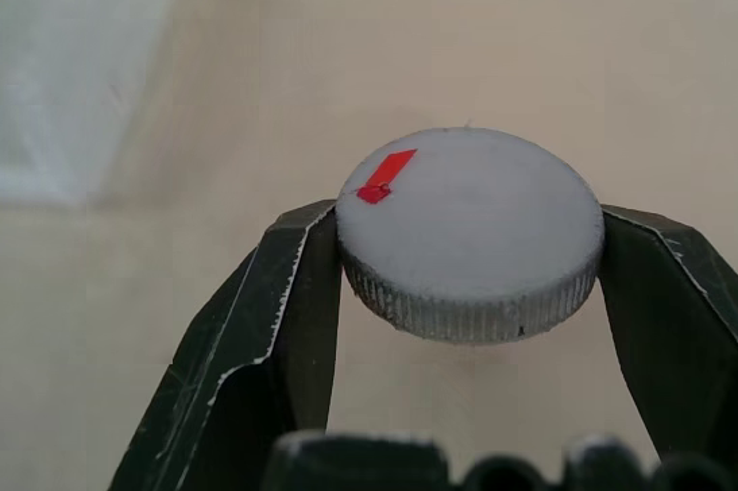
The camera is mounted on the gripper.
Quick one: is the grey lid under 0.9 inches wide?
No

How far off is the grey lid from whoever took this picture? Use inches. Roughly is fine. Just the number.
3

